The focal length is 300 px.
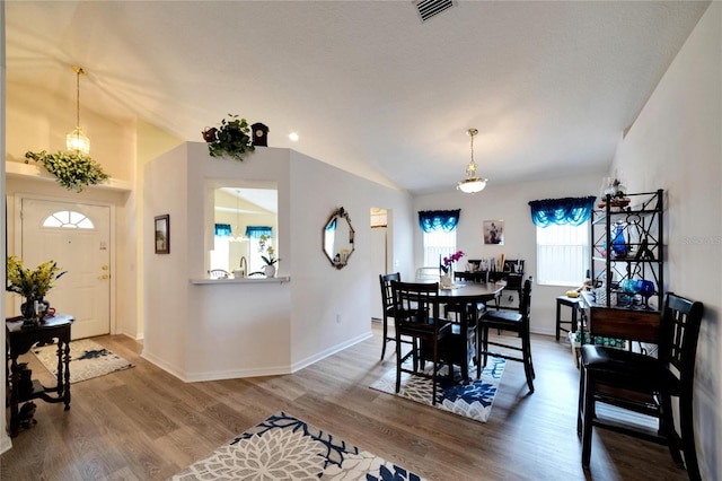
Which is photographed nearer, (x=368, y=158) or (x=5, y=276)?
(x=5, y=276)

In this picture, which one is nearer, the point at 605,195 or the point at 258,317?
the point at 605,195

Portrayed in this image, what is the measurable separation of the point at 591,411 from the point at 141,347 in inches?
194

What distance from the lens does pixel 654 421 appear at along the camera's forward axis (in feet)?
7.27

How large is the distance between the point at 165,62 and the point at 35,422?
11.3ft

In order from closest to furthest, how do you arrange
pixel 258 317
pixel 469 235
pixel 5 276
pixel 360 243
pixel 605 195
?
pixel 5 276
pixel 605 195
pixel 258 317
pixel 360 243
pixel 469 235

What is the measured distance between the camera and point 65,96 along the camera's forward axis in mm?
4258

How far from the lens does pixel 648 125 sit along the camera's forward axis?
249 cm

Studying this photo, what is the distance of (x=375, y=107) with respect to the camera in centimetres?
327

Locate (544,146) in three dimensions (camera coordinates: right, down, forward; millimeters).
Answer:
(2261, -1162, 3699)

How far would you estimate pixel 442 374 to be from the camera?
311 centimetres

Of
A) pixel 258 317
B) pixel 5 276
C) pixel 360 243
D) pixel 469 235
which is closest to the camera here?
pixel 5 276

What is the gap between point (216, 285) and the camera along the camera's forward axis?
304 cm

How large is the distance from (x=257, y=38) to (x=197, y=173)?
138cm

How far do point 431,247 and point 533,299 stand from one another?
74.5 inches

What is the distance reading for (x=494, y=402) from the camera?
253cm

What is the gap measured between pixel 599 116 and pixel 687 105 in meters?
1.30

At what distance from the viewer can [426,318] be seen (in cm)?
282

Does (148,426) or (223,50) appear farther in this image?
(223,50)

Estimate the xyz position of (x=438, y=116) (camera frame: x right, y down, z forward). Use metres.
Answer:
(0.84, -1.34, 3.24)

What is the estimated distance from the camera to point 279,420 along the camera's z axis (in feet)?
7.54

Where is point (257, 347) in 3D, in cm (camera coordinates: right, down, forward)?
(-108, 112, 315)

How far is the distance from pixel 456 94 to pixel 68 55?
4.47 m
